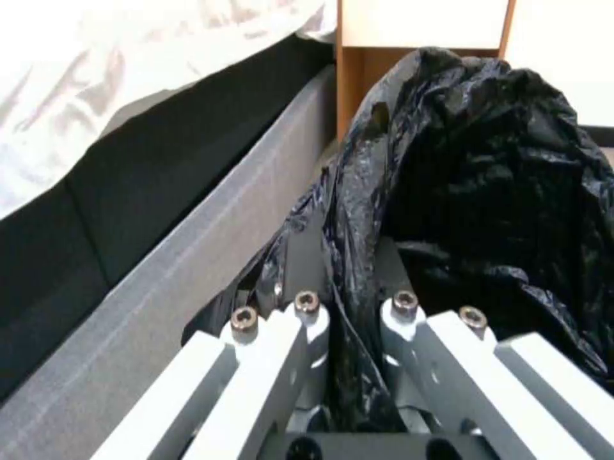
more distant of pixel (185, 416) / the black bag at (487, 179) = the black bag at (487, 179)
pixel (174, 29) observed depth = 13.4 in
pixel (336, 167) camera distance = 5.3 in
the black bag at (487, 179) distance from pixel (174, 29) = 13.0 in
pixel (503, 82) z distance from camera = 6.2 in
Euclidean pixel (336, 167)–pixel (185, 416) = 3.6 in
camera-to-pixel (559, 172) distance = 6.7 in
